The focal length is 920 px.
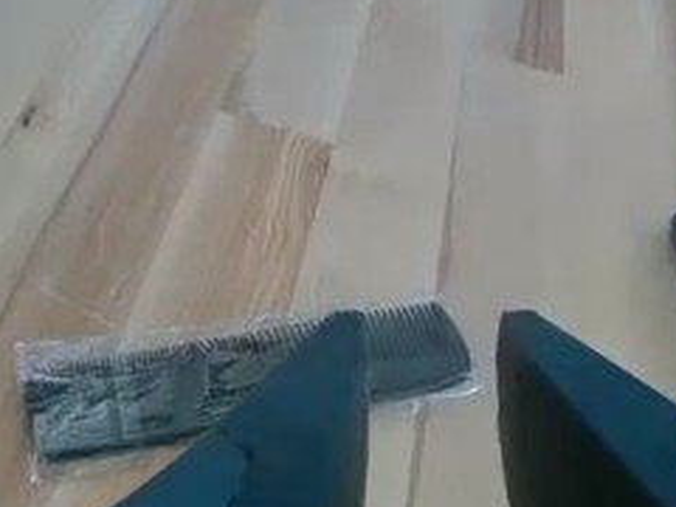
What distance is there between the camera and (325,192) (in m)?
0.315

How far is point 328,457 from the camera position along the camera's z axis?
0.070m

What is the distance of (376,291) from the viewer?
11.50 inches

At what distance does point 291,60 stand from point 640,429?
0.297 meters

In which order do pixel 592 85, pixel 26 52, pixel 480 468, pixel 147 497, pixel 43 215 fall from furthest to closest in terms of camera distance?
1. pixel 592 85
2. pixel 26 52
3. pixel 43 215
4. pixel 480 468
5. pixel 147 497

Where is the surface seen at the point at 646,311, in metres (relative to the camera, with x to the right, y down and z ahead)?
(0.105, 0.019, 0.311)

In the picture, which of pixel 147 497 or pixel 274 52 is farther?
pixel 274 52

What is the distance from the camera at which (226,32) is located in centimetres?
35.8

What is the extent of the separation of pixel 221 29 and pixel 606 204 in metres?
0.165

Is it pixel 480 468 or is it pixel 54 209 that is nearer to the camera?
pixel 480 468

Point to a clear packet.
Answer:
(229, 378)

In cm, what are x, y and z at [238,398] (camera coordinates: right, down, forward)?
(-2.7, 4.0, 25.8)

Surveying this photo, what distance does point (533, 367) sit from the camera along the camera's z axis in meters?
0.089

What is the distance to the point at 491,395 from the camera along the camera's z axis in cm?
27.6

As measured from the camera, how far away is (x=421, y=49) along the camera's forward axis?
37.8 cm

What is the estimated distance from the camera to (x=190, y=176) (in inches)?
12.07

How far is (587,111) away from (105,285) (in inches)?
8.32

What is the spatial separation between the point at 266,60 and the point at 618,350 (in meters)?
0.169
